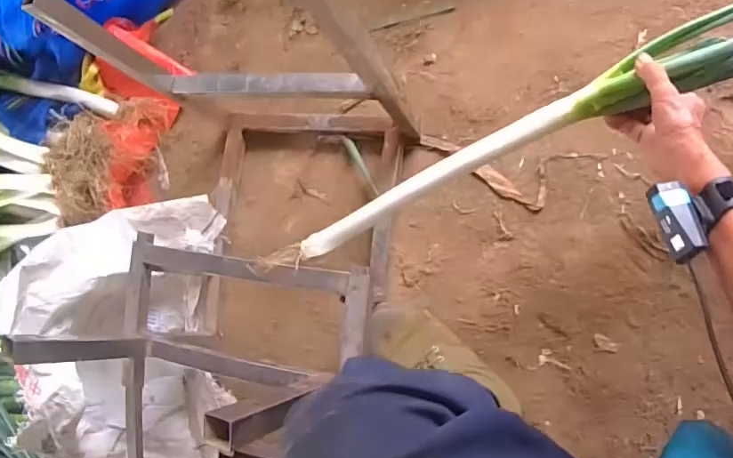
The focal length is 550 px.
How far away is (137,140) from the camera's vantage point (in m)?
0.91

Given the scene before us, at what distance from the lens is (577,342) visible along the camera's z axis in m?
0.70

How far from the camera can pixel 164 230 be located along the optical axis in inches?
31.61

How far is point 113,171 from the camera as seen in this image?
0.88 meters

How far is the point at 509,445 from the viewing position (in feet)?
1.10

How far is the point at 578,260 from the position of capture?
28.39 inches

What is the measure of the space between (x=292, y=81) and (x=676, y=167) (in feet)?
1.53

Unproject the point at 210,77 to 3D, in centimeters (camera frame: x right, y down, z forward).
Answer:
(-22.4, -19.9, 71.4)

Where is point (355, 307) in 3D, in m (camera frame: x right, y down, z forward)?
(-0.014, 0.086, 0.603)

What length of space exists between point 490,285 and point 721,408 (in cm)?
39.0

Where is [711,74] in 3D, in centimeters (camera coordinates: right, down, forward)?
(37.2, -17.4, 49.7)

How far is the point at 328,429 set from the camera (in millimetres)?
308

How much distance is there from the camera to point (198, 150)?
960 mm

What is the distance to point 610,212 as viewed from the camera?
717 millimetres
